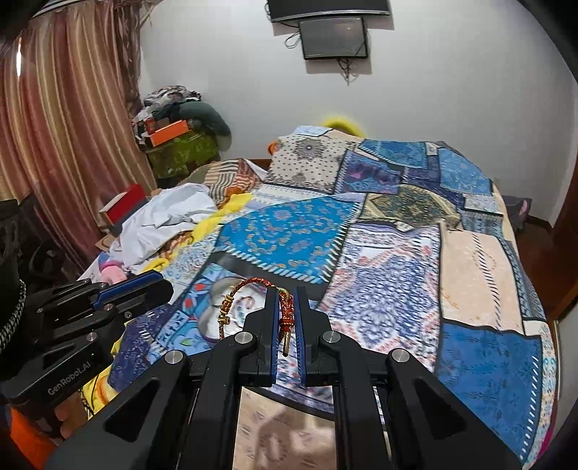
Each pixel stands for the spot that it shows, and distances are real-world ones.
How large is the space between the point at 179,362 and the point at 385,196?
1.697 ft

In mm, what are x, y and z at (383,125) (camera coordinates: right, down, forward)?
(667, -747, 1217)

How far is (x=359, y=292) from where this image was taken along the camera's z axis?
0.809 feet

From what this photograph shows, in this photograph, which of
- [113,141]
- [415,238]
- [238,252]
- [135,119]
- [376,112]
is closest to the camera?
[415,238]

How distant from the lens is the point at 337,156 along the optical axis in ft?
2.126

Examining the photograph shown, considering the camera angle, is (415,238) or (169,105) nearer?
(415,238)

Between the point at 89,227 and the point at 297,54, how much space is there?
1.904m

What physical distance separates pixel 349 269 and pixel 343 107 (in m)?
1.333

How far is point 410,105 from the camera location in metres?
1.042

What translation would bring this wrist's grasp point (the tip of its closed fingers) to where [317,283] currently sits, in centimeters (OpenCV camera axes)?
(5.1, 2.8, 19.0)

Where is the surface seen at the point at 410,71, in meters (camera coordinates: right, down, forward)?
(0.781, -1.011, 0.885)

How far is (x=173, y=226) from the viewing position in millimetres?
741

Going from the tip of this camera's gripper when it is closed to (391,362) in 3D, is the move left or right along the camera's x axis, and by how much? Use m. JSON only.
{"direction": "right", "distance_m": 0.037}

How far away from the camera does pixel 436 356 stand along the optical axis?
166mm

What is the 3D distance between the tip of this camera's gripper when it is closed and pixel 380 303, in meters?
0.153

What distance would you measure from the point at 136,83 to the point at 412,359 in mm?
2435

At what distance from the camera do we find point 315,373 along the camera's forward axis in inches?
2.59

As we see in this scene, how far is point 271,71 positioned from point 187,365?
1666 mm

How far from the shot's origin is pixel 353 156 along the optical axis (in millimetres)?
653

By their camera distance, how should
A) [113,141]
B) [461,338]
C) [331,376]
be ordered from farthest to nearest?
[113,141], [461,338], [331,376]

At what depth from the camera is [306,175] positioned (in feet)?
2.088

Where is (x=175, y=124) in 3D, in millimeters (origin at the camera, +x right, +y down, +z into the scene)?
(-738, -799, 1276)

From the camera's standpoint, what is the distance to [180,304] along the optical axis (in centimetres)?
32.0

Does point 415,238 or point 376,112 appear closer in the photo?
point 415,238

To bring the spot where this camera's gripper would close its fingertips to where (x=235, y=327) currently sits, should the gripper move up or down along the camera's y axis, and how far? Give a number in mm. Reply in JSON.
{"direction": "down", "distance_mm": 71}

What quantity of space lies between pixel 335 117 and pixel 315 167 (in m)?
0.949
